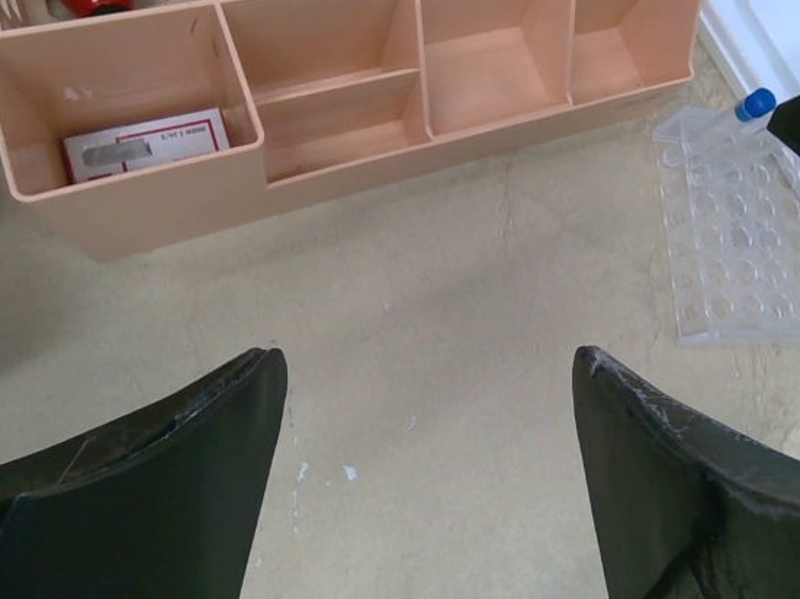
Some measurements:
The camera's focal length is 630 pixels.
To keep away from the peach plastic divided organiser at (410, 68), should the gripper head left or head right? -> right
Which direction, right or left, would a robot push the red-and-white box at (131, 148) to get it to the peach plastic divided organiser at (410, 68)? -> right
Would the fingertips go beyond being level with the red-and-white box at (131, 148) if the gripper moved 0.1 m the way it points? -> no
